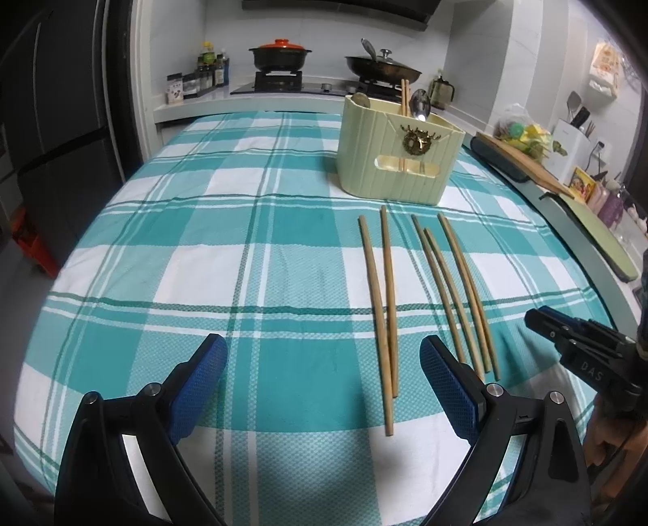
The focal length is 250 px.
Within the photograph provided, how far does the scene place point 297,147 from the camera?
17.44 inches

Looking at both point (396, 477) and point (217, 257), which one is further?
point (217, 257)

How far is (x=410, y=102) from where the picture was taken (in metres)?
0.328

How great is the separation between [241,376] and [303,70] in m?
1.344

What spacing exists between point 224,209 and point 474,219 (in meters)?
0.368

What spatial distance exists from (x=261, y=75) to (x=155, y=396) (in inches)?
40.63

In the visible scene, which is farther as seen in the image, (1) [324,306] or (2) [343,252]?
(2) [343,252]

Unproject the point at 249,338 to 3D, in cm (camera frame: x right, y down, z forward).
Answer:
(-5.4, 5.3, 17.7)

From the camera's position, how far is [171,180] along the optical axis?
329 millimetres

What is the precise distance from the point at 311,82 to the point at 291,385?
128.3cm

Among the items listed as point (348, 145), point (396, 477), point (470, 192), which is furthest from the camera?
point (470, 192)

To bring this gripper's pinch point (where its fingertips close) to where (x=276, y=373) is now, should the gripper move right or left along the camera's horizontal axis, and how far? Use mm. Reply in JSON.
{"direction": "left", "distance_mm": 32}

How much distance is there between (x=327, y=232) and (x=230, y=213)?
4.72 inches

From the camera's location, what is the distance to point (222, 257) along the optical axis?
9.09 inches

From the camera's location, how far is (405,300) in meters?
0.217

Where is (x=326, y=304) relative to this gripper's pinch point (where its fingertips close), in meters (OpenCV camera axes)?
(0.004, -0.005, 0.077)

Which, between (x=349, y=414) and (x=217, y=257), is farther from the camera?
(x=217, y=257)

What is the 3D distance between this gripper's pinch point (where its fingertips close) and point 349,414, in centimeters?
6.7

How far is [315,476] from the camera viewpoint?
0.113 metres

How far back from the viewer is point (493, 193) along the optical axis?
1.410ft

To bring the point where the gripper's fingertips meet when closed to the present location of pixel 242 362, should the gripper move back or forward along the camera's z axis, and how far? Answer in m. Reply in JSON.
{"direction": "forward", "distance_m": 0.033}

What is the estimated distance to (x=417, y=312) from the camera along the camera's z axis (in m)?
0.208

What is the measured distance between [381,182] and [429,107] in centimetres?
18.3

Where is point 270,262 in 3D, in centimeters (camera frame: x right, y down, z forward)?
(-4.8, -0.5, 23.3)

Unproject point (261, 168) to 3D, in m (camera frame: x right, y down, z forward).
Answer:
(-0.096, -0.159, 0.368)

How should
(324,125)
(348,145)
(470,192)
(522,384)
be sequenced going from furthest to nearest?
(324,125) → (470,192) → (348,145) → (522,384)

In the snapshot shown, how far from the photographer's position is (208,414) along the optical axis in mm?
132
